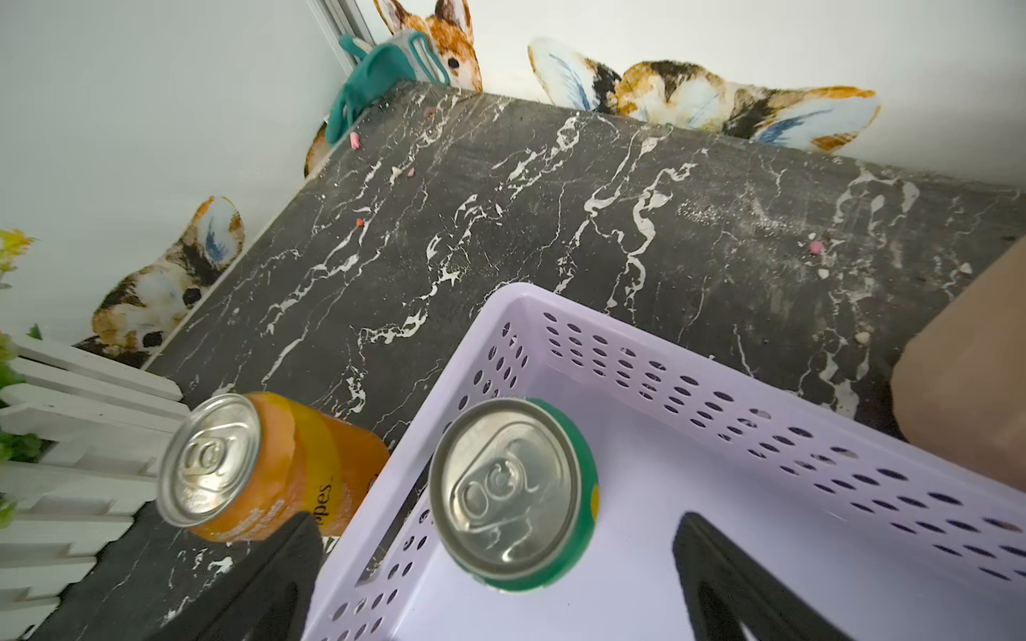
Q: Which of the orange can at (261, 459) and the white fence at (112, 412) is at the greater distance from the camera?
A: My answer is the white fence.
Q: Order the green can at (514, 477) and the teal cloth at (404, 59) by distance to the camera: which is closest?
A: I'd say the green can.
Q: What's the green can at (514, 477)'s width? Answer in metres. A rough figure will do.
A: 0.06 meters, roughly.
